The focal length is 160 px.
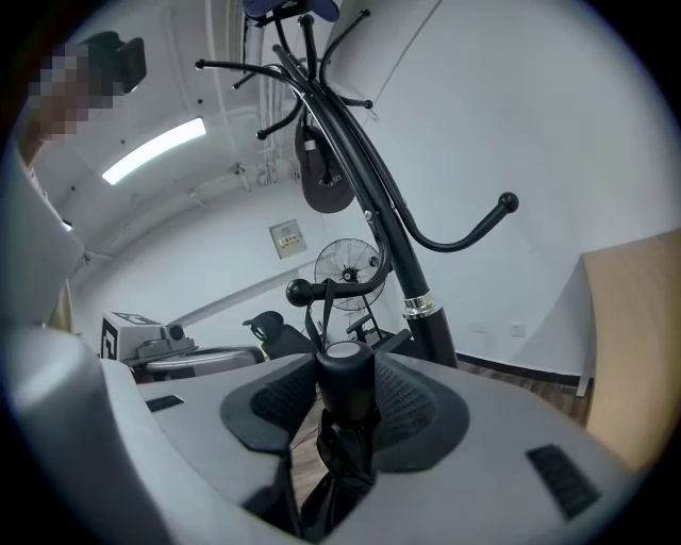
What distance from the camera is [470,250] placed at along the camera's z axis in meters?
0.799

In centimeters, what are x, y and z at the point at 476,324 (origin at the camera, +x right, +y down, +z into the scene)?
(90.8, 33.3, 89.7)

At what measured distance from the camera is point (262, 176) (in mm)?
2197

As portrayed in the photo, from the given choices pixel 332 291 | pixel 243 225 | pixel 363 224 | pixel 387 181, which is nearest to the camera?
pixel 332 291

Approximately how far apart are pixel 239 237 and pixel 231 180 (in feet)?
3.027

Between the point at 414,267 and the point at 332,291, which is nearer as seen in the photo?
the point at 332,291

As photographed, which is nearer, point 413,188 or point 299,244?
point 413,188

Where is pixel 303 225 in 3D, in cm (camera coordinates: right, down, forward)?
(-63.2, -80.7, 249.0)

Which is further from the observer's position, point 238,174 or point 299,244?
point 299,244

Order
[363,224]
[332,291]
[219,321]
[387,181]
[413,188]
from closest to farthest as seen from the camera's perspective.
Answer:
1. [332,291]
2. [387,181]
3. [413,188]
4. [363,224]
5. [219,321]

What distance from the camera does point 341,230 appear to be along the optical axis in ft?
7.247

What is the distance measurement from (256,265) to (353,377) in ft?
8.125

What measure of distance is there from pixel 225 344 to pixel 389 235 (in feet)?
8.913

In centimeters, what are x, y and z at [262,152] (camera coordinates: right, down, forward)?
(-115.0, -174.6, 183.2)

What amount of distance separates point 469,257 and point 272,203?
8.808ft

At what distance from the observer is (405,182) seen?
3.323 ft

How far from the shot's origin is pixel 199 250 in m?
1.958

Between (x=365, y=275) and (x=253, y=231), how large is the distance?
71.79 inches

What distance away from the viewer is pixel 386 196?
0.568ft

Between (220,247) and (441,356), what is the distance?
2775mm

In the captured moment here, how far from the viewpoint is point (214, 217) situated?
2077mm

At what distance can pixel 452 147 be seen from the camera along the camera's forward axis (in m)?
0.637

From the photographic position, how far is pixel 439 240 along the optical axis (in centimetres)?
96.5
